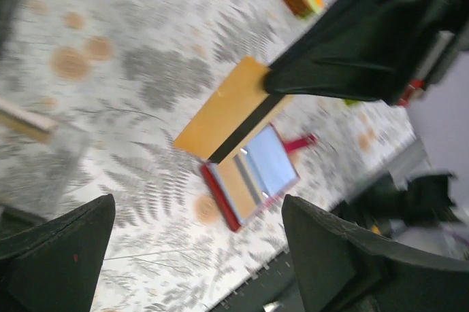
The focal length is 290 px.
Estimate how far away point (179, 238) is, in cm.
36.2
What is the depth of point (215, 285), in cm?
37.8
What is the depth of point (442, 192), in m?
0.450
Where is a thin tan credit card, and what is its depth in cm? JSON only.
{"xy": [239, 109], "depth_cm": 20.4}
